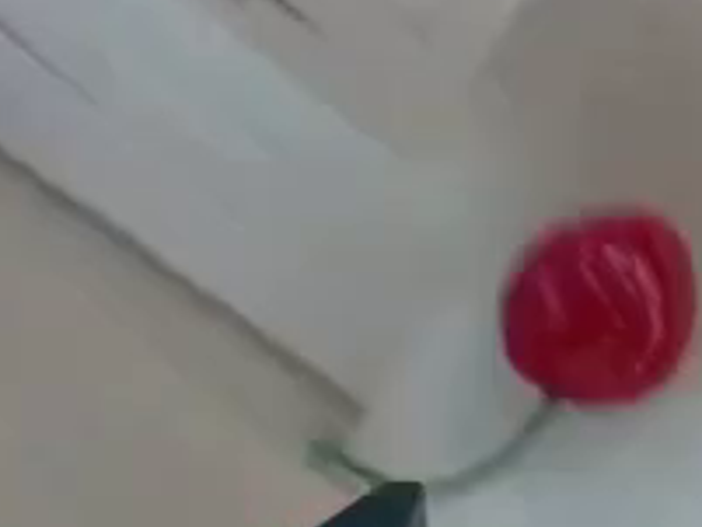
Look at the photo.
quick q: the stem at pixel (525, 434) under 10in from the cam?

Yes.

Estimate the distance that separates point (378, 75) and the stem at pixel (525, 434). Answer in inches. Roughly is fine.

2in.

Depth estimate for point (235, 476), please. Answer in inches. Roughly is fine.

7in.

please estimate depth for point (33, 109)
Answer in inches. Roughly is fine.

7in.

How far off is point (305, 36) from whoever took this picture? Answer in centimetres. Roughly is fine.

16cm.

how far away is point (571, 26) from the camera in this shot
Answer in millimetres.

147mm.

